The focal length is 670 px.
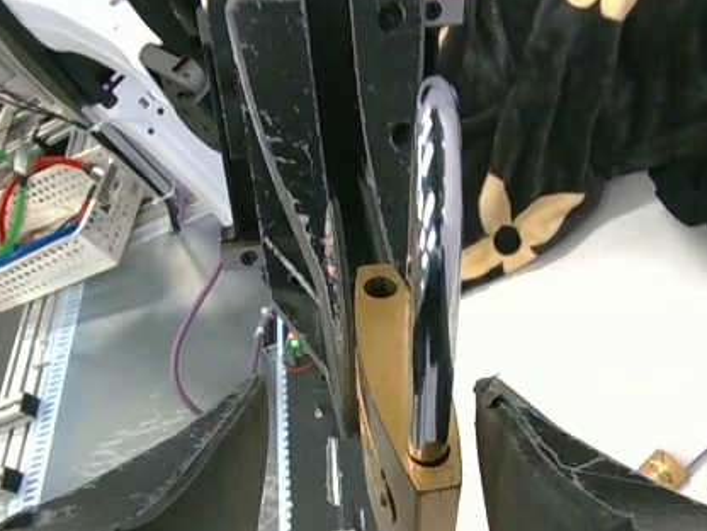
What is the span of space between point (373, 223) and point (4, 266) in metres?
0.932

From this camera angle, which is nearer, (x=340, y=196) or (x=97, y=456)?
(x=340, y=196)

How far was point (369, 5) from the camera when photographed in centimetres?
18.2

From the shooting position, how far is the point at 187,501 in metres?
0.082

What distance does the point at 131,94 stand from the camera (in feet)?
1.782

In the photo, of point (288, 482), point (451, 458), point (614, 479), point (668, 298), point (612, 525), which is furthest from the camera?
point (288, 482)

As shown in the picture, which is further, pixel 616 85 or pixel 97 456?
pixel 97 456

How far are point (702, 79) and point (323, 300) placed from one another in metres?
0.537

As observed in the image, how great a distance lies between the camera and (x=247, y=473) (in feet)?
0.376

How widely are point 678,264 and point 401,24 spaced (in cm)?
50.9

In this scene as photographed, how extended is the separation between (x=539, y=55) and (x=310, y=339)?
46.8 centimetres

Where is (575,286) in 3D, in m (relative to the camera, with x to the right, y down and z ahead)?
(0.216, 0.021, 0.636)

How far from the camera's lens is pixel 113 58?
42.4 centimetres

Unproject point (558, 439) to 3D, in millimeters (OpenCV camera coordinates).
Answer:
(32, 28, 102)

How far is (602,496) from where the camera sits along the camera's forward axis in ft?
0.261

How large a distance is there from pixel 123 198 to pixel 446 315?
100.1cm

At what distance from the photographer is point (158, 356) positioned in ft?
2.772

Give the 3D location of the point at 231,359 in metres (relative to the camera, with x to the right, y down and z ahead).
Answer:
(-0.143, 0.112, 0.784)

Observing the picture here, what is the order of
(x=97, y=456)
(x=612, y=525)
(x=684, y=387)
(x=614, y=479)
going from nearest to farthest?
(x=612, y=525) < (x=614, y=479) < (x=684, y=387) < (x=97, y=456)

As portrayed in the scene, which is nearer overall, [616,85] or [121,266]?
[616,85]

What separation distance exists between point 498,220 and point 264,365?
308 mm

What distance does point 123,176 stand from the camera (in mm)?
1047

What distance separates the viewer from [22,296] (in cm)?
103.8
